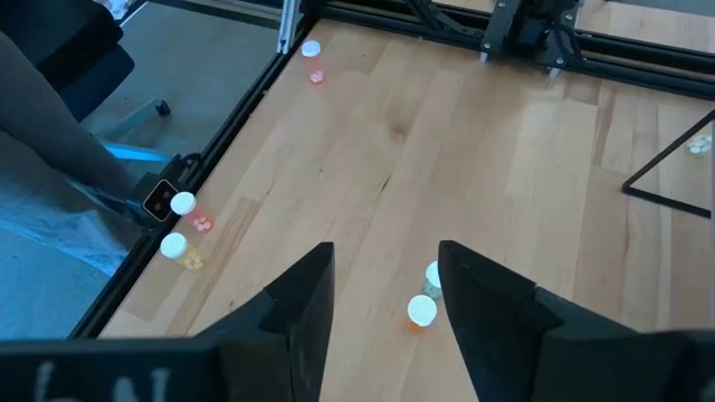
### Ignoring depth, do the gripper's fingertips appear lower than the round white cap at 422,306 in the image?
no

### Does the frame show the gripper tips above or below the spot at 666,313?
above

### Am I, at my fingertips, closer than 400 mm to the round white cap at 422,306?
yes

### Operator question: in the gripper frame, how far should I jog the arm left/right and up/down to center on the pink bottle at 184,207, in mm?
left: 207 mm and down: 98 mm

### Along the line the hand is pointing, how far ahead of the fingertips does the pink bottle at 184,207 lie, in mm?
282 mm

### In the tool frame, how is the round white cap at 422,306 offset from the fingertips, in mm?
right: 51 mm, down: 156 mm and forward: 179 mm

